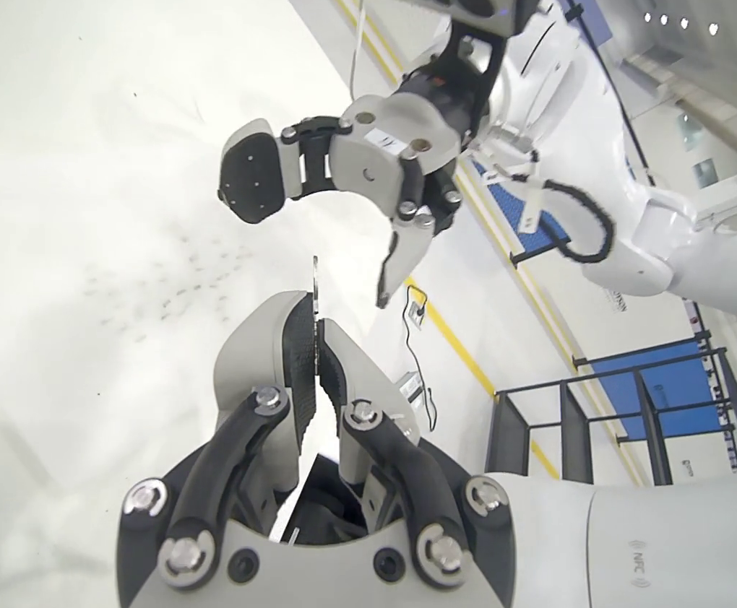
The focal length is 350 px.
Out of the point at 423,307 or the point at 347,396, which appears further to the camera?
the point at 423,307

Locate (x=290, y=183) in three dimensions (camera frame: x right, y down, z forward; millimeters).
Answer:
(-48, -74, 212)

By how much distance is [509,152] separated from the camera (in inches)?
9.95

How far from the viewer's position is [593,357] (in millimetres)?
3847

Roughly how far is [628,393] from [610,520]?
4.326m

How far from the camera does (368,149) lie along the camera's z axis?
20.2 centimetres

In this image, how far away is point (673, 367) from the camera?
3509 millimetres

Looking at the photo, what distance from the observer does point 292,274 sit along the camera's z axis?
356 mm

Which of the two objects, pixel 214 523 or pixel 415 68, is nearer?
pixel 214 523

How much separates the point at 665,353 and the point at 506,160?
419.9cm

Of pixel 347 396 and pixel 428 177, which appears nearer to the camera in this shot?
pixel 347 396

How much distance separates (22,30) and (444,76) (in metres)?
0.310

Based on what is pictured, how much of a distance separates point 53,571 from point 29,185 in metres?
0.232

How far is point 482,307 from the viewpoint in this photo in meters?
2.685

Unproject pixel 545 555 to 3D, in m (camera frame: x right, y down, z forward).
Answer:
(0.170, 0.240, 0.324)

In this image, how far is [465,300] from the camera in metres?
2.466

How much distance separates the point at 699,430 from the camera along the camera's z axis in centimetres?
364.6
